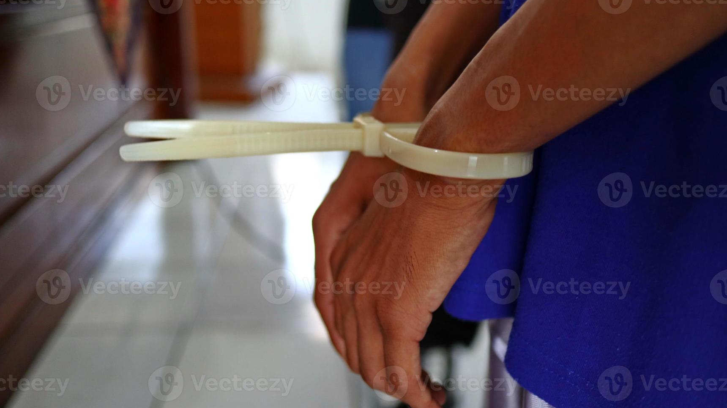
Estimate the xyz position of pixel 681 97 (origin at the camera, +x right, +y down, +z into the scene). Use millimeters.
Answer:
(180, -60, 289)

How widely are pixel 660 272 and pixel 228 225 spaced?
150 centimetres

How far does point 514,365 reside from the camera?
351mm

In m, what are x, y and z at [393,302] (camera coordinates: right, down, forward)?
(0.02, 0.07, 0.37)

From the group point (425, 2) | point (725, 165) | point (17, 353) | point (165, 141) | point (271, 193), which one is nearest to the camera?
point (725, 165)

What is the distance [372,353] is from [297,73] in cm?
471

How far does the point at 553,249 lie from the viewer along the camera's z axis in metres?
0.33

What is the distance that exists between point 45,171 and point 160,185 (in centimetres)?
89

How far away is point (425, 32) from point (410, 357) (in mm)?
300

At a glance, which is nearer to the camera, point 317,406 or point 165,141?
point 165,141

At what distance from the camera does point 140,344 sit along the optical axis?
1051 millimetres

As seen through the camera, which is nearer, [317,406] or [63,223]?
[317,406]

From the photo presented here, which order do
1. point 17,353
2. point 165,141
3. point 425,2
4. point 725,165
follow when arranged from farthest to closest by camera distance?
1. point 425,2
2. point 17,353
3. point 165,141
4. point 725,165

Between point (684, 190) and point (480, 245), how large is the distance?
0.46ft

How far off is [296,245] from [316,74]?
141 inches

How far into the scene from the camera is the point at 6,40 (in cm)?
88

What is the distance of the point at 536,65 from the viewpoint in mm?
271

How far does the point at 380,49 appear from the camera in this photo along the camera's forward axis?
4.29ft

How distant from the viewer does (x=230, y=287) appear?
1.30 m

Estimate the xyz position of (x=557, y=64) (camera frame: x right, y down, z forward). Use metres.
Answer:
(0.10, -0.07, 0.26)

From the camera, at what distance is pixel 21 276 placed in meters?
0.92

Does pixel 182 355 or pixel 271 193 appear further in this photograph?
pixel 271 193

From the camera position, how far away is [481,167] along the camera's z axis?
30 cm
